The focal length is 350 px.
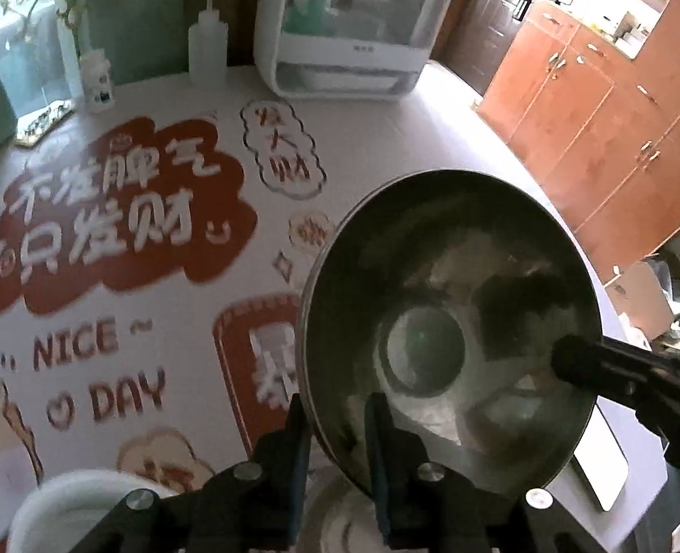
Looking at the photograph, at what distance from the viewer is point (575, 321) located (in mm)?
125

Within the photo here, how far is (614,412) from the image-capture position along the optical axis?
316 mm

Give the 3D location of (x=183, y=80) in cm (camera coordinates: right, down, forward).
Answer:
(-25.7, -33.7, 48.6)

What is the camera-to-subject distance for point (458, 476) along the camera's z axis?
0.227ft

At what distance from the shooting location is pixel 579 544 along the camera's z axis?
0.139ft

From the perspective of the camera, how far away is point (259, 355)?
0.274 metres

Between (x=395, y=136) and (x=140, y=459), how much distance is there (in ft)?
1.631

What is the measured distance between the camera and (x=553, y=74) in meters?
1.433

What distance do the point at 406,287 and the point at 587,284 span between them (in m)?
0.079

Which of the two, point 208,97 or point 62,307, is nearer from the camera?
point 62,307

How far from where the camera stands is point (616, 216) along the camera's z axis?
1327 mm

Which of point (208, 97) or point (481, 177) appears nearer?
point (481, 177)

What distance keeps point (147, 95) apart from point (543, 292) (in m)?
0.587

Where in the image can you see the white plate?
(49, 518)

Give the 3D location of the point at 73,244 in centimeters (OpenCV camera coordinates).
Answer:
(-27.3, -4.1, 28.8)

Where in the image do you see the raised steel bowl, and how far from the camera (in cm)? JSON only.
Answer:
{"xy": [450, 329], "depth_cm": 14.9}

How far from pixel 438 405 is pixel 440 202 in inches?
3.33

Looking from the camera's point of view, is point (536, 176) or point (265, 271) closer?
point (265, 271)

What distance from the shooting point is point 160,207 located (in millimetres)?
333
